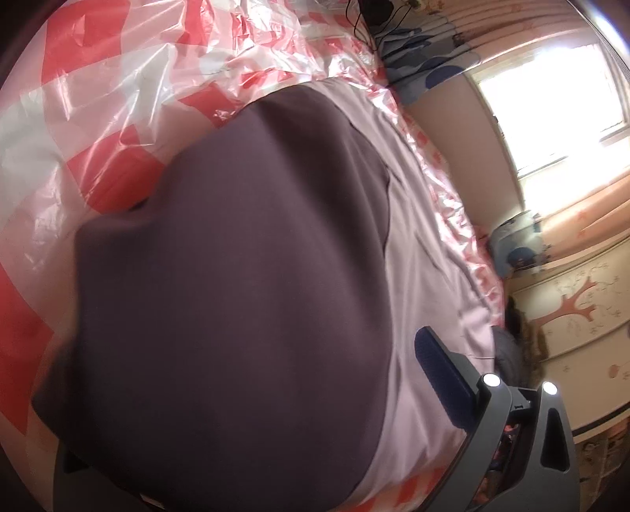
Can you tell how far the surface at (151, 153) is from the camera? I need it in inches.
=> 4.5 in
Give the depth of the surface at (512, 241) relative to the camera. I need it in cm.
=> 109.2 cm
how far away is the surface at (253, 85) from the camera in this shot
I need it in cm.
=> 22.1 cm
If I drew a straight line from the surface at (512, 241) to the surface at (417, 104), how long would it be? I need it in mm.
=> 953 mm
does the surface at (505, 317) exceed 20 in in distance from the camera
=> yes
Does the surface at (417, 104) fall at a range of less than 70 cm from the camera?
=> no
